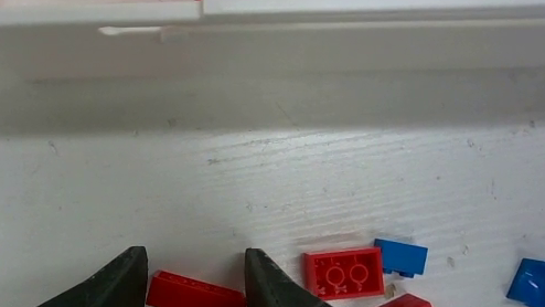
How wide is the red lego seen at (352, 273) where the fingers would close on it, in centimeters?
Probably around 1.6 cm.
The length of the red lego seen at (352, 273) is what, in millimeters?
25 mm end to end.
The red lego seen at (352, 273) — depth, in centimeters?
The red lego seen at (352, 273) sits about 14.6 cm away.
